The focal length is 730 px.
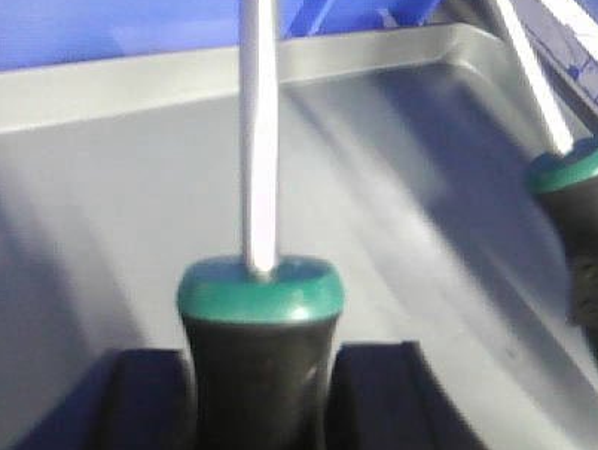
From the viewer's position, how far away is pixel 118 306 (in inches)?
8.33

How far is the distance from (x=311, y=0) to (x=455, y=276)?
0.12m

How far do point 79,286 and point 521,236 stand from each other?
18.5cm

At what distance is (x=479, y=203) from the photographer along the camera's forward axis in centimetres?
31.2

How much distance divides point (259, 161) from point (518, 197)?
237mm

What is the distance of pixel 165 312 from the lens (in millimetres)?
218

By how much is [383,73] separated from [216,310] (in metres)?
0.26

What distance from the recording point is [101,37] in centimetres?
24.7

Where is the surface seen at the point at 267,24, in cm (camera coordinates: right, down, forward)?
(-0.5, -3.2, 11.6)

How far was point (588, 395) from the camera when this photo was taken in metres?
0.27

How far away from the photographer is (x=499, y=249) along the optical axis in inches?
11.79

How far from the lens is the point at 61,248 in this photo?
214mm

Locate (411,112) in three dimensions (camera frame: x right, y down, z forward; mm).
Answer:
(50, -50, 328)

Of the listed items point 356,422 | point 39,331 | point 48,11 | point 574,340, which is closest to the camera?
point 356,422

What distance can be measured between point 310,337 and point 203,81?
19.4 centimetres

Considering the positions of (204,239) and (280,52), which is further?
(280,52)

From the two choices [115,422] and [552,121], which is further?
[552,121]

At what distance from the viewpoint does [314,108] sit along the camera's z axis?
0.989 ft

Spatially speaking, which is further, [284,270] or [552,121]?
[552,121]

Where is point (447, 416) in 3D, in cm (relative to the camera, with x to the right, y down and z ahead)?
(1.8, 2.3, 9.0)

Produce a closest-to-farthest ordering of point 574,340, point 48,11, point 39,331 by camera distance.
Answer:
point 39,331, point 48,11, point 574,340

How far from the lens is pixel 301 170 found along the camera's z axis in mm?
276

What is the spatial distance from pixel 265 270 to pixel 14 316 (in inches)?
4.66
